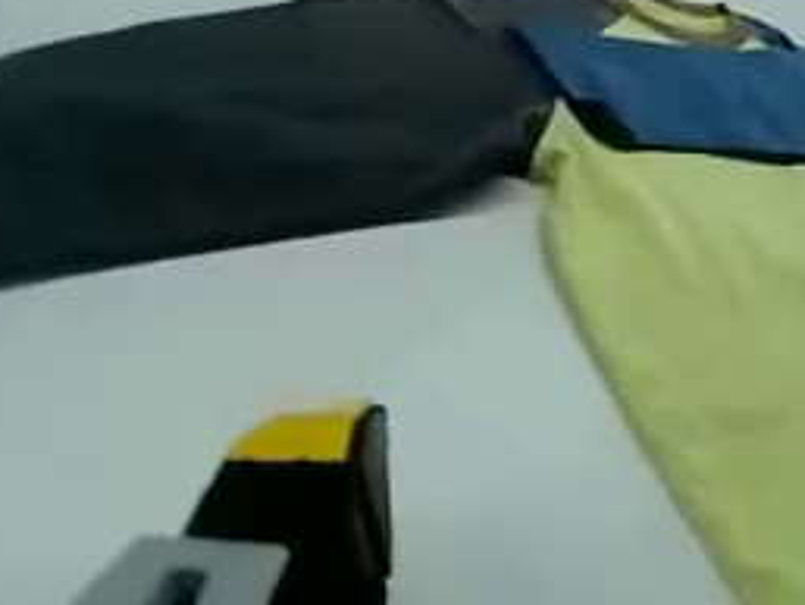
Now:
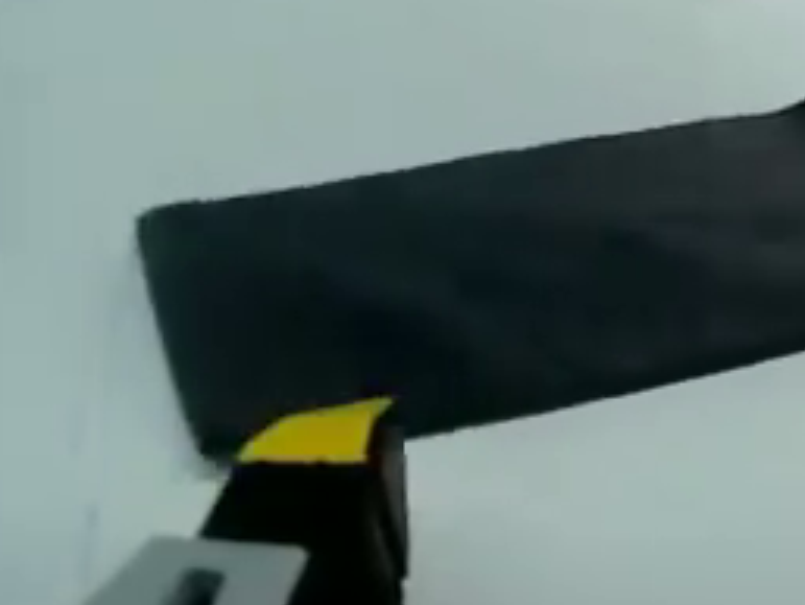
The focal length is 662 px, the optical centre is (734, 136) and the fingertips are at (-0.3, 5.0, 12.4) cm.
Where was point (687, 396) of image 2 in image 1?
[176, 276]
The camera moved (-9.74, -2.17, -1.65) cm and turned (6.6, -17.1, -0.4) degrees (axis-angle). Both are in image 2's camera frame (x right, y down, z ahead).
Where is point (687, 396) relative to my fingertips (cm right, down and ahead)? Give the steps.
In image 1: (176, 276)
Lens distortion: too large to triangulate
Estimated depth ≈ 18.5 cm
Right of the camera ≈ -1.4 cm
Down from the camera ≈ 7.7 cm
From the fingertips = (right, down, depth) - fingertips = (-1.4, 7.7, 18.5) - (-0.3, 5.0, 12.4) = (-1.1, 2.7, 6.1) cm
Between the fingers? no
